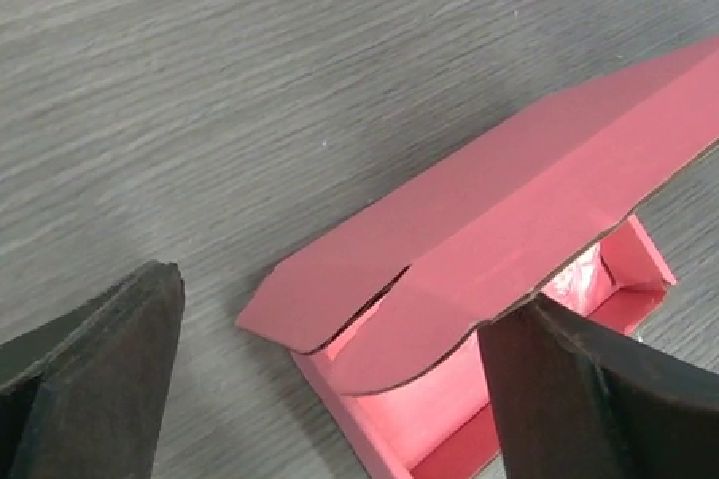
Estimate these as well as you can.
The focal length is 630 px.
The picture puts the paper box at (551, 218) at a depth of 10.9 centimetres.
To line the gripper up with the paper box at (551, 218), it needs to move 4.0 centimetres to the right.
